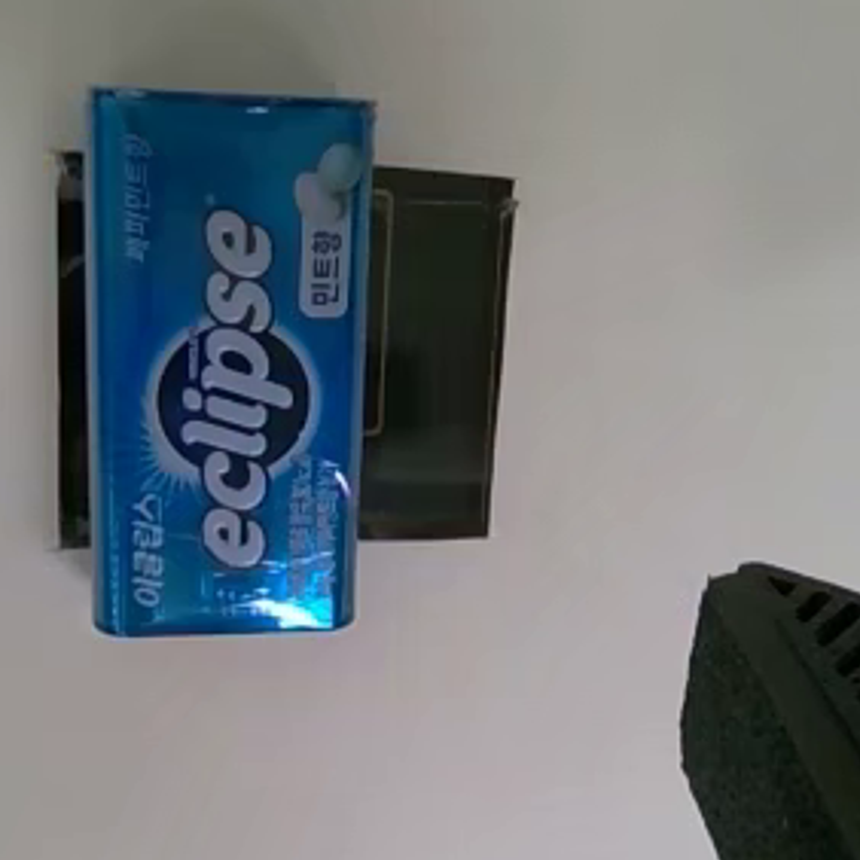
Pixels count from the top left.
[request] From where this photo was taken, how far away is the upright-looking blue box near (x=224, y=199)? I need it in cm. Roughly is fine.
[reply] 16
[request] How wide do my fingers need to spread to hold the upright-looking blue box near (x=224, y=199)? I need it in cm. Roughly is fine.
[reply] 4
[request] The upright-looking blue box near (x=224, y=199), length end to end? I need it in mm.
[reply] 75
